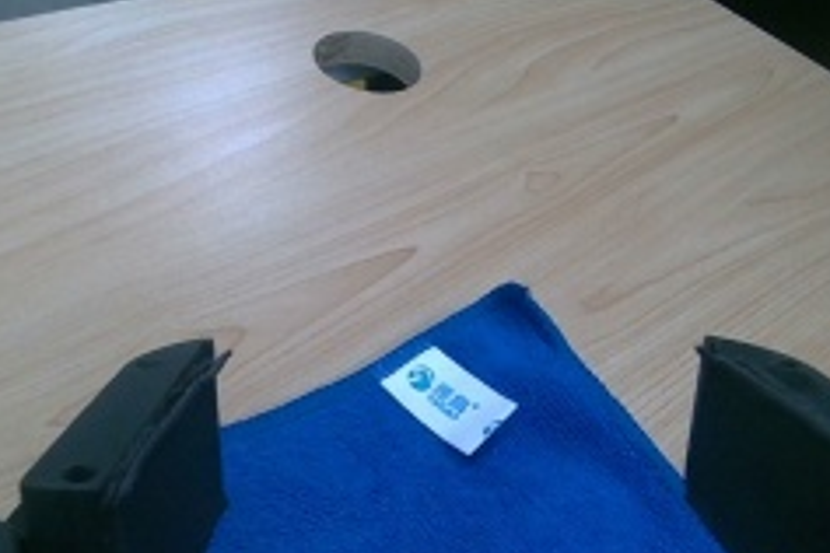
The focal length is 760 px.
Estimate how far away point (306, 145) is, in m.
0.296
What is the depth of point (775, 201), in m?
0.333
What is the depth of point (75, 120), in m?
0.280
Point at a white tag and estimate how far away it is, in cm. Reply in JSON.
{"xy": [439, 390], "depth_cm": 22.0}
